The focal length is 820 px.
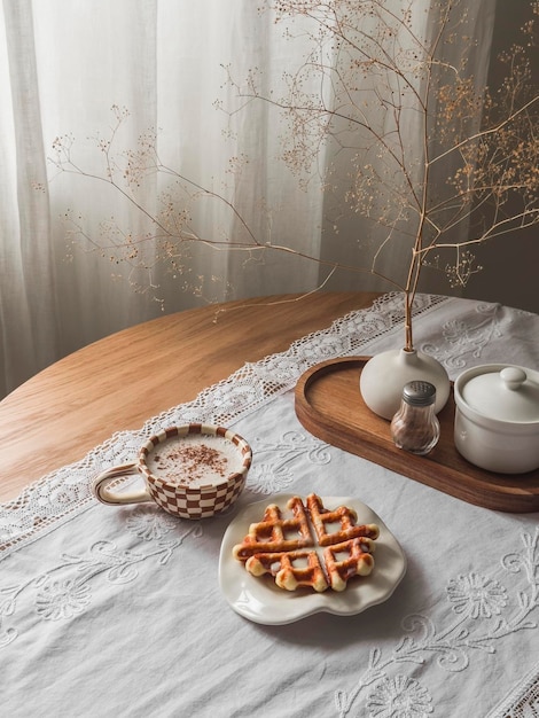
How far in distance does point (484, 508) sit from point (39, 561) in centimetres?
60

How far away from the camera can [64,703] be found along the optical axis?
0.84 meters

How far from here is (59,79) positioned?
5.94ft

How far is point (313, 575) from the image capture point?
96 centimetres

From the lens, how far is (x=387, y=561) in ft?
3.29

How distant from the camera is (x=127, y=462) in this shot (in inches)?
44.9

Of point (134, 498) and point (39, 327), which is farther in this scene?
point (39, 327)

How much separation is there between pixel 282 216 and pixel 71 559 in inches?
54.2

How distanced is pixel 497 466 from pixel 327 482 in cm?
24

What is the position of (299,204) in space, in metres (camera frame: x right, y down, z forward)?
(0.08, -0.42, 2.22)

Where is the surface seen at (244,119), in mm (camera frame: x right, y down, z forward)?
(-60, -584, 2012)

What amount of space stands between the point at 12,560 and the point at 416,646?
50cm

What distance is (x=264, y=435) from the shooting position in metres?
1.30

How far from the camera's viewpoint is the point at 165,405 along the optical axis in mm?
1370

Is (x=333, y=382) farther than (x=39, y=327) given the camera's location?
No

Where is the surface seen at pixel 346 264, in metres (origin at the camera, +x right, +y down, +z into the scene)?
(0.23, -0.28, 2.42)

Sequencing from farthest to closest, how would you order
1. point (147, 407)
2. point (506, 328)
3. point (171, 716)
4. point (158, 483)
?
point (506, 328) > point (147, 407) > point (158, 483) > point (171, 716)

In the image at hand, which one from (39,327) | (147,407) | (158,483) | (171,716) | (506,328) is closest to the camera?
(171,716)

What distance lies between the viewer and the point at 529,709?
85 centimetres

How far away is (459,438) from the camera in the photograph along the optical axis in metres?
1.20

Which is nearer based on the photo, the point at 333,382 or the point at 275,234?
the point at 333,382

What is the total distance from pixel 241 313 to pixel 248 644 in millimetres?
898

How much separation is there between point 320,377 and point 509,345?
0.40 m
